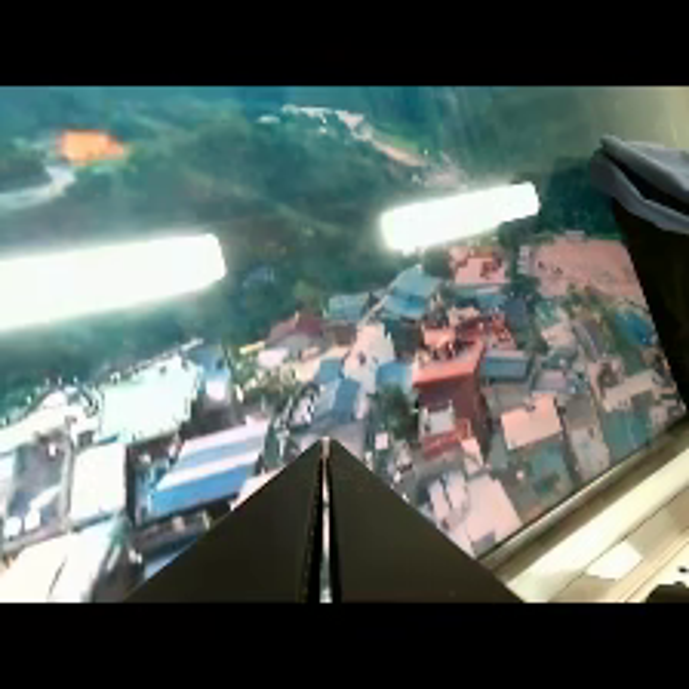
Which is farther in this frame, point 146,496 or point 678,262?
point 678,262

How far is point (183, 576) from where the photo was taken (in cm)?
8.1

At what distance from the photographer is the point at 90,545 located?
495mm

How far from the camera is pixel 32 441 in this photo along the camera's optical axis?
48.2 centimetres

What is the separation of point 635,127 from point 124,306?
78.5 centimetres

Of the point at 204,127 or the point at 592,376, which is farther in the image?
the point at 592,376

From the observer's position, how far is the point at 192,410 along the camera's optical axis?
55.3cm

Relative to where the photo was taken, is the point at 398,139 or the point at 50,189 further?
the point at 398,139

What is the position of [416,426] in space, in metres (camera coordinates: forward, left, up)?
(0.685, -0.088, -0.065)

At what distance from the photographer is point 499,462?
0.75 meters

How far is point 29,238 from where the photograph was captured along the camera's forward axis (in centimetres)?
50.0

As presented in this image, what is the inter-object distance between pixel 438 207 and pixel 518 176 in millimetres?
144

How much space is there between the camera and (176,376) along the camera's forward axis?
55.0cm

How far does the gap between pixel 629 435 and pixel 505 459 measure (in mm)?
228

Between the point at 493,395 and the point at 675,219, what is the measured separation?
350 millimetres

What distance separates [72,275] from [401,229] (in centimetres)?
32.6

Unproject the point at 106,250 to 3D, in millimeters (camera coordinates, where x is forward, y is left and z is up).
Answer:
(531, 155, 76)

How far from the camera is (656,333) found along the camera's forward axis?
0.96 m

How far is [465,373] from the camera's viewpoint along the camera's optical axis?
73.5cm

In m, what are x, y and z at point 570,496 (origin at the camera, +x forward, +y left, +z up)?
(0.806, -0.272, -0.153)

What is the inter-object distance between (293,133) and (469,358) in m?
0.28
